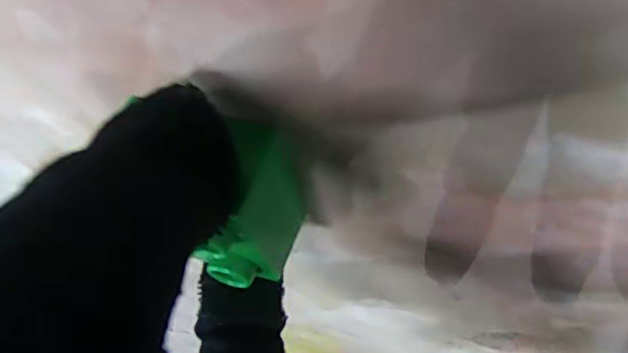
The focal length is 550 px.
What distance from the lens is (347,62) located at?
0.08 meters

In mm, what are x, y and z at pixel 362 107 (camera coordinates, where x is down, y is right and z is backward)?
(-11, 8, -88)

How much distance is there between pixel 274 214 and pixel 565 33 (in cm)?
6.1

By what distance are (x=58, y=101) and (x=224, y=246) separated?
51 mm

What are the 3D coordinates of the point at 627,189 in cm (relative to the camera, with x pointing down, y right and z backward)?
(0.2, 5.0, -8.3)

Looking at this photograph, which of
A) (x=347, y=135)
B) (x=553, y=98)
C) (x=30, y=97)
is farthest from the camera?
(x=30, y=97)

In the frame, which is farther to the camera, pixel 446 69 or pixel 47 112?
pixel 47 112

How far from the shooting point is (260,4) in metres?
0.08

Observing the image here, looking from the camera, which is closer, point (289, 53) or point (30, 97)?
point (289, 53)

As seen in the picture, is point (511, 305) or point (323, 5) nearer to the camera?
point (323, 5)

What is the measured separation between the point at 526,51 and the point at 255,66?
4.1 cm

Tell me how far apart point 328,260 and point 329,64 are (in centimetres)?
8.1

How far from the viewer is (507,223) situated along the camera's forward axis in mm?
104

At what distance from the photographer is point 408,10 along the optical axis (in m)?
0.07

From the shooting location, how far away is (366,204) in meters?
0.12

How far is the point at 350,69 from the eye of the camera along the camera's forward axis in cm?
8.2

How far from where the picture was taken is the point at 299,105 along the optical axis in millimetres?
94

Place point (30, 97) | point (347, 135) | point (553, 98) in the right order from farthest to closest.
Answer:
point (30, 97), point (347, 135), point (553, 98)

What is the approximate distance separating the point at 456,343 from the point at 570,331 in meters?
0.05

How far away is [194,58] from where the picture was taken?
92 millimetres

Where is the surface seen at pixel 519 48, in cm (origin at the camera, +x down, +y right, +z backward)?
(-1.6, 2.6, -6.8)

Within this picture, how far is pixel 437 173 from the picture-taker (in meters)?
0.10

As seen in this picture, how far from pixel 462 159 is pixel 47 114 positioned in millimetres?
93
